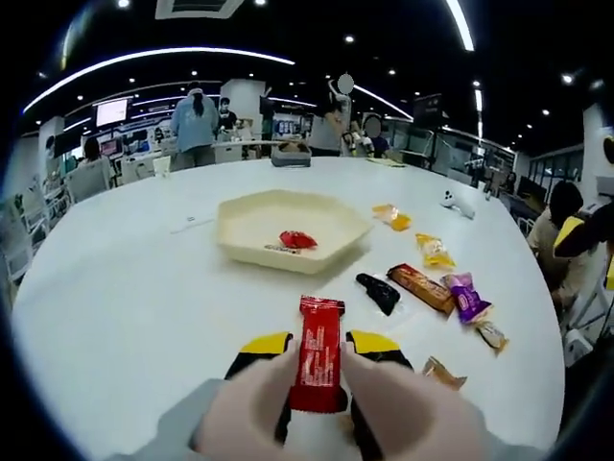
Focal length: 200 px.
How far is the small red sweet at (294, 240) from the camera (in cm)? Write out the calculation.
Real size ≈ 4.1 cm
Edge pixels: (281, 240), (315, 240)
Apparent size = 315 - 281 = 34 px
Distance from the camera = focal length * real size / apparent size = 200 * 4.1 / 34 = 24.1 cm
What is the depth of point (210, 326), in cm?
13.8
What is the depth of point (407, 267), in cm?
21.3
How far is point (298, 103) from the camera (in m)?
4.82
